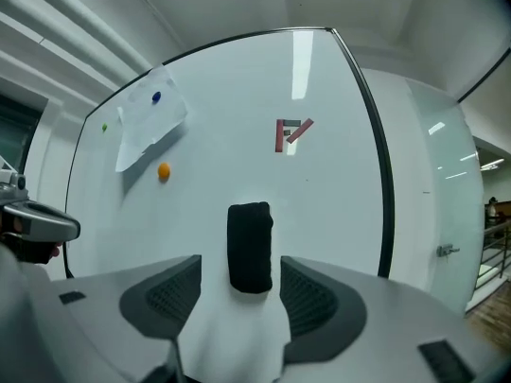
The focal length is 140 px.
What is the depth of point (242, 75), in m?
0.252
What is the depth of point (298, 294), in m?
0.066
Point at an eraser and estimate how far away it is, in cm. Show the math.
Position in the image: (250, 248)
Edges: (227, 247), (271, 247)
Apparent size = 271 - 227 = 44 px
Real size ≈ 5.4 cm
Distance = focal length * real size / apparent size = 140 * 5.4 / 44 = 17.2 cm
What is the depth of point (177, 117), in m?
0.261
